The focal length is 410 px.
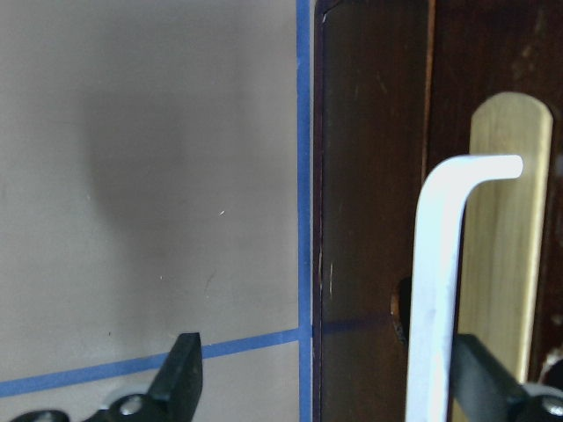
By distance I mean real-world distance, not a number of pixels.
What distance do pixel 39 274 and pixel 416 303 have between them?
0.716ft

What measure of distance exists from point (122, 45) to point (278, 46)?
0.314ft

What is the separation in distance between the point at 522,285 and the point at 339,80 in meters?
0.16

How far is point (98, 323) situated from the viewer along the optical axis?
0.26m

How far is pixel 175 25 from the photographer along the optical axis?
24.6cm

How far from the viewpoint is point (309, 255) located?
11.95 inches

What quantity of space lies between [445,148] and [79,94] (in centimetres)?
20.0

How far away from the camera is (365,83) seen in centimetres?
22.1

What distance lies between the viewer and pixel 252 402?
0.31m

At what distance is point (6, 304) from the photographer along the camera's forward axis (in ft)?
0.79

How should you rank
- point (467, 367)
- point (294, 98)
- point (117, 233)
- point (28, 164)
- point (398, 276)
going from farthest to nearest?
point (294, 98), point (117, 233), point (28, 164), point (398, 276), point (467, 367)

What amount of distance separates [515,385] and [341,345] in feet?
0.57

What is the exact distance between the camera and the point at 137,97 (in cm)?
24.6

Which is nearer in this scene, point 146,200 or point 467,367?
point 467,367

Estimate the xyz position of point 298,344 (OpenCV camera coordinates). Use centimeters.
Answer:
(0.8, 10.3, 31.5)

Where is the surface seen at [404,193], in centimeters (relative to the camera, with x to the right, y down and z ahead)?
(5.6, -0.8, 20.1)

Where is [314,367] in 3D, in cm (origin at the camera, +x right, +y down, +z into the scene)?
(2.0, 12.0, 31.3)

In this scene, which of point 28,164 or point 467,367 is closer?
point 467,367

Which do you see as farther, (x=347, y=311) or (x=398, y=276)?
(x=347, y=311)

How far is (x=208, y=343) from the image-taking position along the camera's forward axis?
29.1 centimetres

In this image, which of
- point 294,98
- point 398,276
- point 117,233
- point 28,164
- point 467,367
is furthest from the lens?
point 294,98

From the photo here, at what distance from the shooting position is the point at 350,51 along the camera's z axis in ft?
0.76
